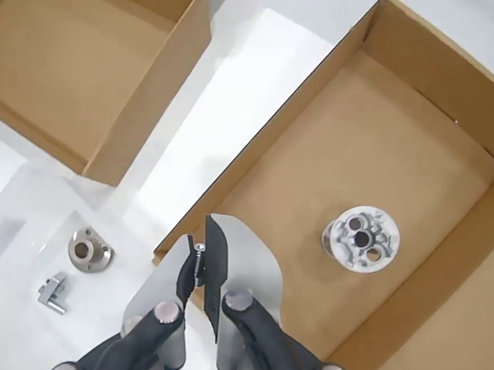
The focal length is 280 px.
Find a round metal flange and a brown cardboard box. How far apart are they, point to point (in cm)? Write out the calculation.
Round metal flange: pixel (90, 253), depth ≈ 32.1 cm
Brown cardboard box: pixel (74, 30), depth ≈ 34.1 cm
Gap in the image plane ≈ 28.6 cm
Depth gap = 34.1 - 32.1 = 2.0 cm
Total distance = √(gap in the image plane² + depth gap²) = √(28.6² + 2.0²) = 28.7 cm
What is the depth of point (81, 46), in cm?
33.9
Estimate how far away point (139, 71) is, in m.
0.33
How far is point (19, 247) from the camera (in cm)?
34.9
